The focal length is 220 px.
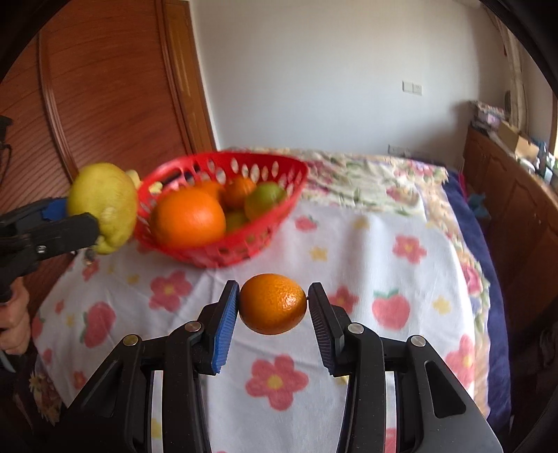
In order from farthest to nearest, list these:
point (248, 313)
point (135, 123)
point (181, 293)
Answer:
point (135, 123)
point (181, 293)
point (248, 313)

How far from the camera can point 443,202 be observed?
734 mm

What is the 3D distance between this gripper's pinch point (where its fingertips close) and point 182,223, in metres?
0.111

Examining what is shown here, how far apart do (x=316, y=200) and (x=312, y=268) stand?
0.618m

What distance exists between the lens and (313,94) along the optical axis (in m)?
1.579

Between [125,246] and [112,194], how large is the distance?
298 millimetres

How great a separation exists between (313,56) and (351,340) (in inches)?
77.51

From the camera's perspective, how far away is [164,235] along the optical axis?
18.4cm

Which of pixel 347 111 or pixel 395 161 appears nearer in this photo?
pixel 395 161

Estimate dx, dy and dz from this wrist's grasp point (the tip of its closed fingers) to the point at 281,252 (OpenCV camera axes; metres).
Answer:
(0.010, -0.007, 0.158)

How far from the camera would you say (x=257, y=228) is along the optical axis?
0.610ft

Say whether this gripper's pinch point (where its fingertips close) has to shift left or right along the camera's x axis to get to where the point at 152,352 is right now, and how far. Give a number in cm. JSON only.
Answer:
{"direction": "left", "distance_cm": 4.8}

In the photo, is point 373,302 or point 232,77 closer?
point 373,302

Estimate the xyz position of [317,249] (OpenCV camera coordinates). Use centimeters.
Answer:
(6.0, 2.5, 28.3)

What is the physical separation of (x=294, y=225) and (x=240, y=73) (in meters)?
1.994

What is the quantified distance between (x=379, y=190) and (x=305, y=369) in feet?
2.845

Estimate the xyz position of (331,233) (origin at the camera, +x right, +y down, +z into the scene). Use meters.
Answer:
(0.083, 0.004, 0.302)

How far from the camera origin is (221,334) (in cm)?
7.7

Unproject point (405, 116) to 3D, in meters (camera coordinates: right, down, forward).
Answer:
(1.124, -0.963, 1.379)

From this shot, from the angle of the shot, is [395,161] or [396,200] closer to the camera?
[396,200]

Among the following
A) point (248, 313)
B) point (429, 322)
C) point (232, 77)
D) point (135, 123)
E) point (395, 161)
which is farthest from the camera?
point (232, 77)

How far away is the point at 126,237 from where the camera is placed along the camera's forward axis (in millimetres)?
119

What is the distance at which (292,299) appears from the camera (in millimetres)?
108

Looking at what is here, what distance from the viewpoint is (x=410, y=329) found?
0.177 meters

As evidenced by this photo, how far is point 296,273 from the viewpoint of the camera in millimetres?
258

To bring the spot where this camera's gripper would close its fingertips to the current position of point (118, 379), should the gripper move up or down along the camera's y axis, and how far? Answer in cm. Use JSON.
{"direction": "down", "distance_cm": 1.6}

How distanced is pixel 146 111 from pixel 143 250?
0.894m
